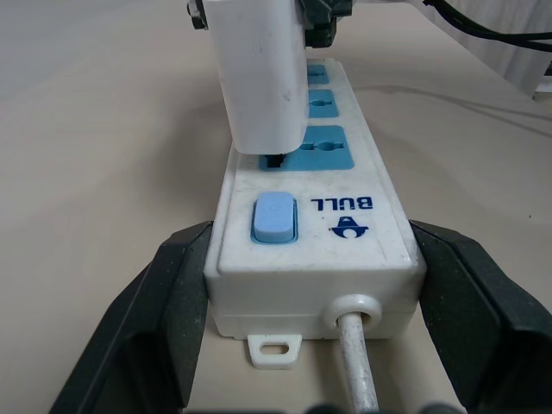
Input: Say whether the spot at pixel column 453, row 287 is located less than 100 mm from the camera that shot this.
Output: Yes.
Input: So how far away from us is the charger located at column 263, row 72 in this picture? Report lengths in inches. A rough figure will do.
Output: 3 in.
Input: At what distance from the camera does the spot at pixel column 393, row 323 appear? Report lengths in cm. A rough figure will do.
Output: 10 cm.
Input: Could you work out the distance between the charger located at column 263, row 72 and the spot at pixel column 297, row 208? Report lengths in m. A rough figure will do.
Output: 0.04 m.
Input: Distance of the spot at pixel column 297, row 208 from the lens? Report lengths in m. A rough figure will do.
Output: 0.10 m.
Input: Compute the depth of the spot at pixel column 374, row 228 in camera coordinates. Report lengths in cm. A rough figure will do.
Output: 9 cm.
